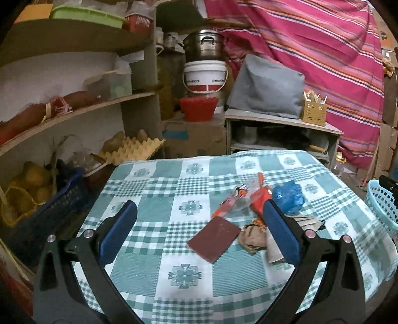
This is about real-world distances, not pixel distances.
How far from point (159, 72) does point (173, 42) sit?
0.383 metres

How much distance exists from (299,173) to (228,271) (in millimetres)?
354

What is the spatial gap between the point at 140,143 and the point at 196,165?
456 millimetres

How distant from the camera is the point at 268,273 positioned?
6.51 inches

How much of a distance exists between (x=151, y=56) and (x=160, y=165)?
58.5 cm

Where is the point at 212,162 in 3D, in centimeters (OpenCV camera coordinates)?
(3.9, 1.0, 45.9)

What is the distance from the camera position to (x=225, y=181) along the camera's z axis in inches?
15.34

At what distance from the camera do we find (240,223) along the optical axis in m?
0.264

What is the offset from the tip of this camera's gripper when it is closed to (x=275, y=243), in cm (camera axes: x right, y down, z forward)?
(10.6, 8.2, 4.1)

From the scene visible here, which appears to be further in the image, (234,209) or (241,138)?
(241,138)

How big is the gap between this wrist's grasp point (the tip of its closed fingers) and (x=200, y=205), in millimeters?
195

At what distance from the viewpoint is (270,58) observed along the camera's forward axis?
34.15 inches

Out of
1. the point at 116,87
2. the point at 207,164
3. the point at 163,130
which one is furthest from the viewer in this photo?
the point at 163,130

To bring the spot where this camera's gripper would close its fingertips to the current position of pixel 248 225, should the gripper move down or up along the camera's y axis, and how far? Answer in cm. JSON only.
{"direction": "down", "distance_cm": 7.1}

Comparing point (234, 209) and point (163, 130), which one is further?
point (163, 130)

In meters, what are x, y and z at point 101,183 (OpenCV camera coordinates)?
(-0.354, 0.091, 0.477)

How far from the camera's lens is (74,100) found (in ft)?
1.140

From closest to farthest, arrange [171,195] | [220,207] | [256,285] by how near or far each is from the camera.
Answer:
[256,285] < [220,207] < [171,195]

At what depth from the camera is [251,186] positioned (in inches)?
10.72

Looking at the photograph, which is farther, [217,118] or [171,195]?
[217,118]

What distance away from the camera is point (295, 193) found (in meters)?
0.209

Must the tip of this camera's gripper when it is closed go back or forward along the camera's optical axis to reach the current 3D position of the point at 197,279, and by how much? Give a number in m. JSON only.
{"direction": "forward", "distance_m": 0.041}

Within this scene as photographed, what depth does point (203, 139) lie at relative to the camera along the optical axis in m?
0.775

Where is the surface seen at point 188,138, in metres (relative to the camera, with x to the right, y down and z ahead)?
(-0.057, -0.107, 0.802)

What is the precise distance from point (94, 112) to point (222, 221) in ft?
2.485

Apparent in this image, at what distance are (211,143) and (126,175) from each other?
46.1 cm

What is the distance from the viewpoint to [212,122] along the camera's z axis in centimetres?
80.0
